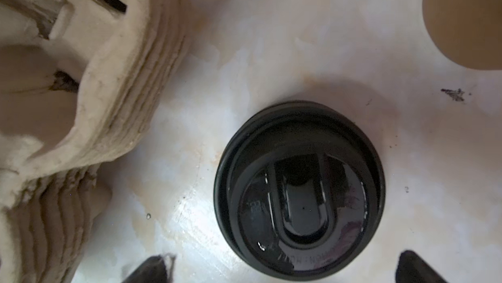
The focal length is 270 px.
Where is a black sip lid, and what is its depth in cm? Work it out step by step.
Position in the image: (300, 182)
Opposite edges: (247, 262), (350, 121)
Size in the image = sqrt((350 - 247)**2 + (262 - 121)**2) = 175 px
True size ~ 8.1 cm
Depth = focal length * true size / size in the image = 270 * 8.1 / 175 = 12.5 cm
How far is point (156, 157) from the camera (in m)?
0.180
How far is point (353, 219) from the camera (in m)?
0.130
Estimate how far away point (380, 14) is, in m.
0.162
